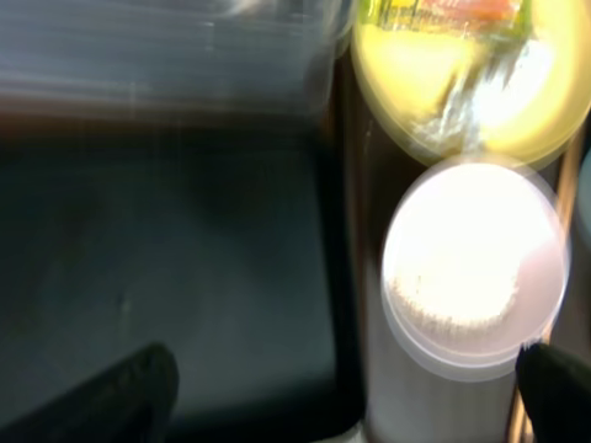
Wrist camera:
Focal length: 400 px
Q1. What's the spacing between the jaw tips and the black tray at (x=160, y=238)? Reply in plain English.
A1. Distance from the claw tips to the black tray at (x=160, y=238) is estimated at 18.6 cm.

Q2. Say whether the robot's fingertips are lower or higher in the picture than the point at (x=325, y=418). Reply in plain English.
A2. In the picture, the robot's fingertips appear higher than the point at (x=325, y=418).

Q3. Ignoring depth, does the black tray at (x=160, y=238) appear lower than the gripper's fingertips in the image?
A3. No.

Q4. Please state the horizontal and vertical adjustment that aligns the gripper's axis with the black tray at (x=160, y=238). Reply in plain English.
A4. The alignment correction needed for the black tray at (x=160, y=238) in the end effector's frame is 11.2 cm left and 4.3 cm down.

